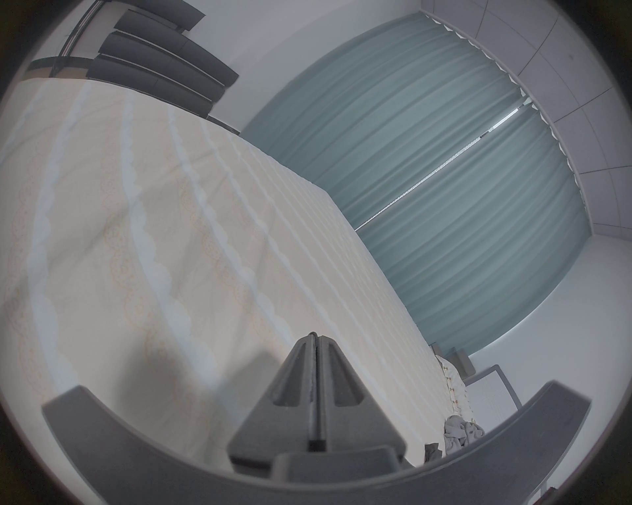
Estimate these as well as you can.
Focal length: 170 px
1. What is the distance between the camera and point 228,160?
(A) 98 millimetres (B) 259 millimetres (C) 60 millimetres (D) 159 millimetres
(B) 259 millimetres
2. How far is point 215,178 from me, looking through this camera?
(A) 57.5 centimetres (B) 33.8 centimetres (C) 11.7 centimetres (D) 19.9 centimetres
(D) 19.9 centimetres
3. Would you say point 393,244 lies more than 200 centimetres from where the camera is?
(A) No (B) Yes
(A) No
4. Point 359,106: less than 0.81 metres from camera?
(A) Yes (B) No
(B) No
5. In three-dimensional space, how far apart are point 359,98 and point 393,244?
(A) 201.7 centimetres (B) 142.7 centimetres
(B) 142.7 centimetres
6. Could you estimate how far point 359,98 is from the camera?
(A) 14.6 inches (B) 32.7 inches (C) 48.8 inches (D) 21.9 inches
(C) 48.8 inches
